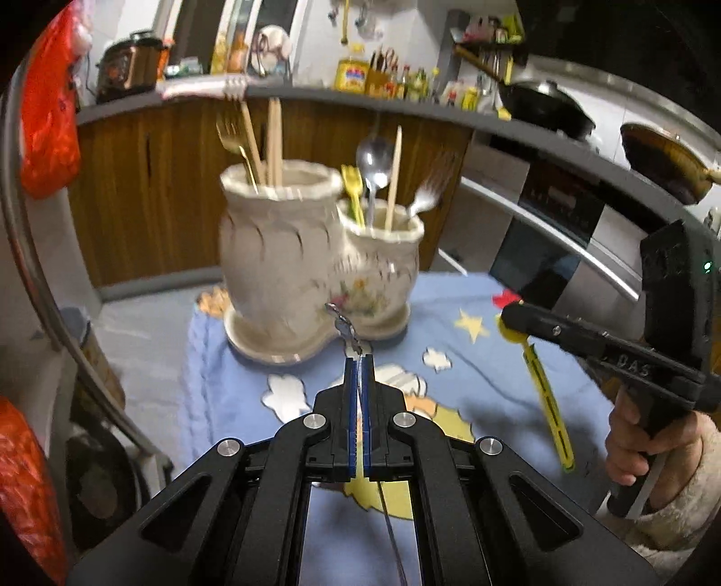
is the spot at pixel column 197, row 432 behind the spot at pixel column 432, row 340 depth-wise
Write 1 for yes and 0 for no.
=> 0
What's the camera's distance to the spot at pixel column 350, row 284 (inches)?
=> 8.4 inches
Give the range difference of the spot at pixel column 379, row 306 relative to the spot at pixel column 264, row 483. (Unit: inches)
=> 7.3 inches
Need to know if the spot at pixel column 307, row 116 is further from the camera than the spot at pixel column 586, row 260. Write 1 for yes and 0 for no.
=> 1
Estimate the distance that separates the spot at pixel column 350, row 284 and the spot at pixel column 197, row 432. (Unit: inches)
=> 6.5 inches
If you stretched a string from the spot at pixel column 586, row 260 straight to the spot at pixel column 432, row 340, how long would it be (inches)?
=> 14.5 inches
